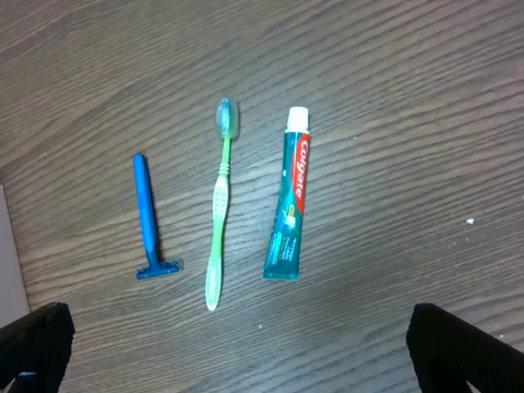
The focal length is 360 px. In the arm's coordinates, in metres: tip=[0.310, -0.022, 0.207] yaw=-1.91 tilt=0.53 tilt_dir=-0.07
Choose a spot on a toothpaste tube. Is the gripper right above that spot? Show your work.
Toothpaste tube: at (285, 240)
Spot straight below the gripper: (273, 255)
Error right in the image ≈ 0.009 m
Error up in the image ≈ 0.013 m
Image right, in the arm's axes = (cos(yaw), sin(yaw)) = (cos(-1.91), sin(-1.91)) = (-0.333, -0.943)
Image up, in the arm's axes = (-sin(yaw), cos(yaw)) = (0.943, -0.333)
Move = error right * image right + error up * image up = 0.009 * (-0.333, -0.943) + 0.013 * (0.943, -0.333) = (0.009, -0.013) m
Target = tip + move = (0.310, -0.022) + (0.009, -0.013) = (0.319, -0.035) m
Distance to move = sqrt(0.009^2 + (-0.013)^2) = 0.016 m
Lined up (within 0.02 m)? 0.016 < 0.02, so yes
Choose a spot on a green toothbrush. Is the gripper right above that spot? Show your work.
Green toothbrush: at (227, 108)
Spot straight below the gripper: (273, 255)
Error right in the image ≈ -0.040 m
Error up in the image ≈ 0.127 m
Image right, in the arm's axes = (cos(yaw), sin(yaw)) = (cos(-1.91), sin(-1.91)) = (-0.333, -0.943)
Image up, in the arm's axes = (-sin(yaw), cos(yaw)) = (0.943, -0.333)
Move = error right * image right + error up * image up = -0.040 * (-0.333, -0.943) + 0.127 * (0.943, -0.333) = (0.133, -0.005) m
Target = tip + move = (0.310, -0.022) + (0.133, -0.005) = (0.443, -0.027) m
Distance to move = sqrt(0.133^2 + (-0.005)^2) = 0.133 m
Lined up (within 0.02 m)? 0.133 >= 0.02, so no
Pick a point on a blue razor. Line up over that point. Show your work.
Blue razor: at (158, 268)
Spot straight below the gripper: (273, 255)
Error right in the image ≈ -0.104 m
Error up in the image ≈ -0.013 m
Image right, in the arm's axes = (cos(yaw), sin(yaw)) = (cos(-1.91), sin(-1.91)) = (-0.333, -0.943)
Image up, in the arm's axes = (-sin(yaw), cos(yaw)) = (0.943, -0.333)
Move = error right * image right + error up * image up = -0.104 * (-0.333, -0.943) + (-0.013) * (0.943, -0.333) = (0.022, 0.102) m
Target = tip + move = (0.310, -0.022) + (0.022, 0.102) = (0.332, 0.080) m
Distance to move = sqrt(0.022^2 + 0.102^2) = 0.104 m
Lined up before moving (within 0.02 m)? 0.104 >= 0.02, so no
